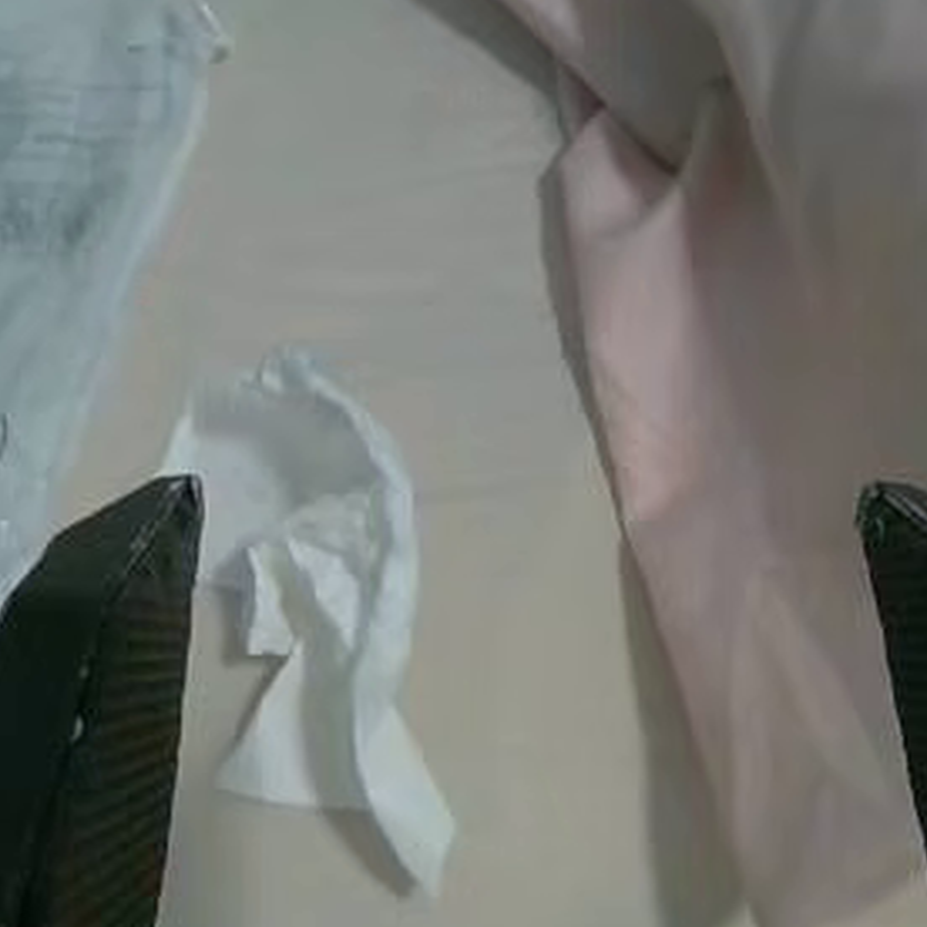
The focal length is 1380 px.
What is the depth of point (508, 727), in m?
0.35
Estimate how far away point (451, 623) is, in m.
0.37
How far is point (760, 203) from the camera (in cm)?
37.1
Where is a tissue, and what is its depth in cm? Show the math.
Pixel: (317, 612)
Edges: (269, 362), (347, 822)
Apparent size = sqrt((347 - 269)**2 + (822 - 362)**2) = 467 px
Physical size ~ 11.9 cm
Depth = focal length * physical size / apparent size = 1380 * 11.9 / 467 = 35.2 cm
